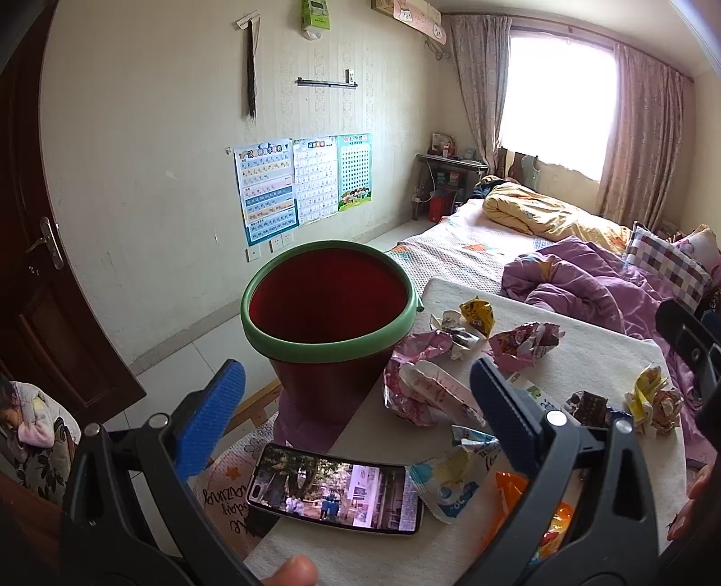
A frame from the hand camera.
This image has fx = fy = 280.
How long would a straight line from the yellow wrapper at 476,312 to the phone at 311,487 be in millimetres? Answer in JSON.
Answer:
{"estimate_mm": 308}
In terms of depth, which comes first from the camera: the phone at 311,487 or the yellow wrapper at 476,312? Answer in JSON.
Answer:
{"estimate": "phone"}
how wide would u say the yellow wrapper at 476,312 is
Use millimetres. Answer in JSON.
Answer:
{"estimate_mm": 42}
